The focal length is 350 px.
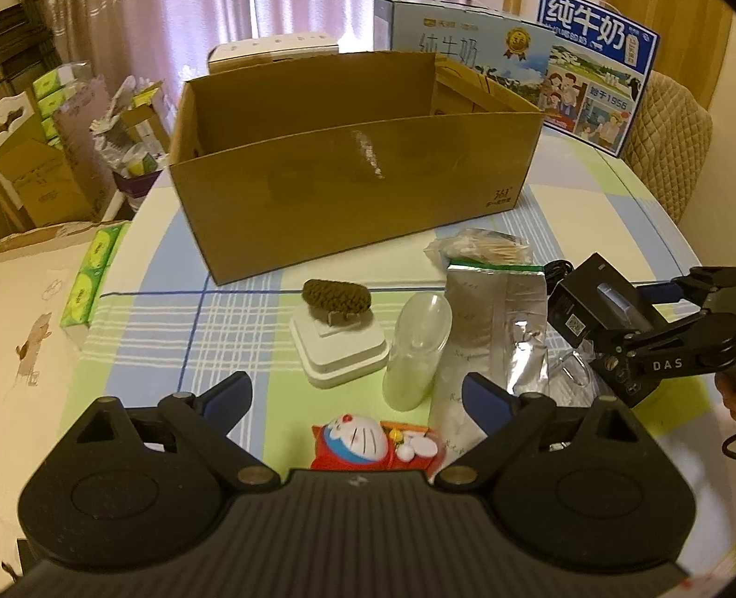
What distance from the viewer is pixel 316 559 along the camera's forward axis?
0.134ft

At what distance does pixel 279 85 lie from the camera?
0.357m

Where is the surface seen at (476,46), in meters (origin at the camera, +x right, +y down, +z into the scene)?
(0.163, -0.372, 0.397)

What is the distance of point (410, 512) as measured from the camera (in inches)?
2.03

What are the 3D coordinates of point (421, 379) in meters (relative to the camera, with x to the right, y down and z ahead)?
(0.033, 0.050, 0.209)

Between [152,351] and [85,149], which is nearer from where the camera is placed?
[152,351]

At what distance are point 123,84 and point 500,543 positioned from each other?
1.254 meters

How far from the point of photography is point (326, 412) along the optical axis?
23.4cm

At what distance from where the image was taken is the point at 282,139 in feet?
0.683

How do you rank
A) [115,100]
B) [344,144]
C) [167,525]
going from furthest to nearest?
[115,100]
[344,144]
[167,525]

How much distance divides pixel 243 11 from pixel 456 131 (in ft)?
4.334

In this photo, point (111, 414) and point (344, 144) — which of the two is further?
point (344, 144)

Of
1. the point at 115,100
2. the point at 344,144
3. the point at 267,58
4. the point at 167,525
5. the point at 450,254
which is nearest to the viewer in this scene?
the point at 167,525

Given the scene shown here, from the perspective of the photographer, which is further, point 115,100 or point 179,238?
point 115,100

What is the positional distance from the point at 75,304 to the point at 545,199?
2.635 feet

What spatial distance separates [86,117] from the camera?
0.700 meters

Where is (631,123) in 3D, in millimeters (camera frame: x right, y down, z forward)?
(494, -323, 447)

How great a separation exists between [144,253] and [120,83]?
1443mm

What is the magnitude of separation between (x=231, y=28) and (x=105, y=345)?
1376 millimetres

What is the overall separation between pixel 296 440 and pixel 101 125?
103.8cm

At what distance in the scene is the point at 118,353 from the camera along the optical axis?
0.246m

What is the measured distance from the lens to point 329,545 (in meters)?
0.044

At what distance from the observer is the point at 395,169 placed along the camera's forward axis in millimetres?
268
